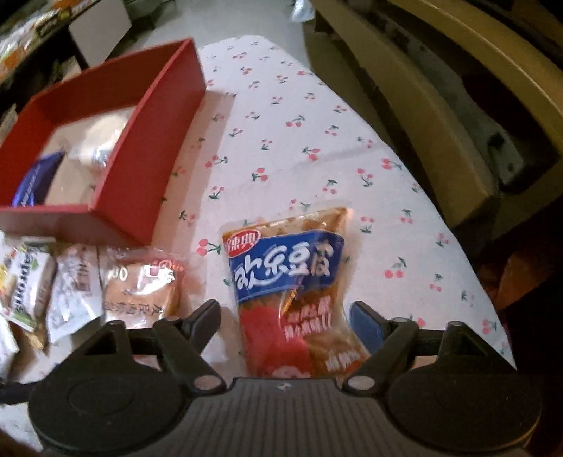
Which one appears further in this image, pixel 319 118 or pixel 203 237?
pixel 319 118

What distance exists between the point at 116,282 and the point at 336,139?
199 millimetres

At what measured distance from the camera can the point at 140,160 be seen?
15.0 cm

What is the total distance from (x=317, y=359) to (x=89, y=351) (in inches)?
4.01

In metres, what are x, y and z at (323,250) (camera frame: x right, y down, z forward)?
(0.023, 0.002, 0.146)

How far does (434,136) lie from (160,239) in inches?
8.96

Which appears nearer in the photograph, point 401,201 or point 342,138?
point 401,201

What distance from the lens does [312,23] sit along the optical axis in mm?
554

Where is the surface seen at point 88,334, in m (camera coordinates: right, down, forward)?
(-0.151, 0.069, 0.153)

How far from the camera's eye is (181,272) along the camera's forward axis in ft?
0.51

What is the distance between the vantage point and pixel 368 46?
0.23 m

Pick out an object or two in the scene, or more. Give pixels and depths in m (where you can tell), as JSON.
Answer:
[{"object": "small blue packet", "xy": [33, 183]}, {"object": "red-and-blue pouch", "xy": [292, 285], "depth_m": 0.135}]

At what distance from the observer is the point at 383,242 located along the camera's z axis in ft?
0.56

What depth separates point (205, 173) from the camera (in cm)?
19.6

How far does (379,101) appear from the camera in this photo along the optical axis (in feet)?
1.34

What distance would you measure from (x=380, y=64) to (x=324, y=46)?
414 millimetres

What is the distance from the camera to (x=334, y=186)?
18.6cm

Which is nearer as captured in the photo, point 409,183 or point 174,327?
point 174,327
